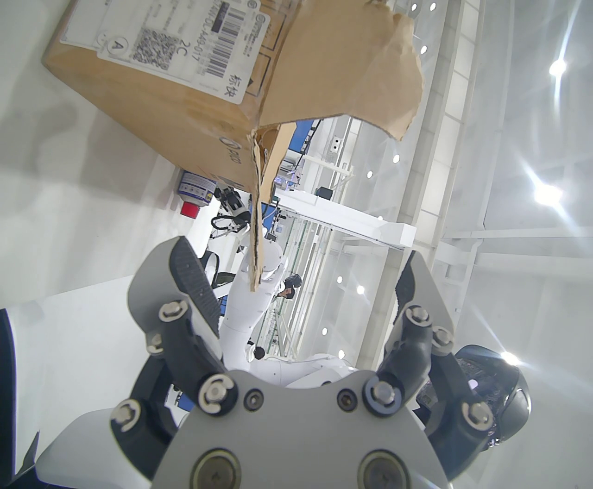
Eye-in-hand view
[INFO] camera-to-pixel (387, 18) distance: 4.2 inches
[INFO] the barcode sticker at (177, 42) z-depth: 5.6 inches
[INFO] the barcode sticker at (177, 42)–pixel (298, 250) distance: 290.5 inches
[INFO] farther from viewpoint pixel (495, 399) vs pixel (385, 99): pixel (495, 399)
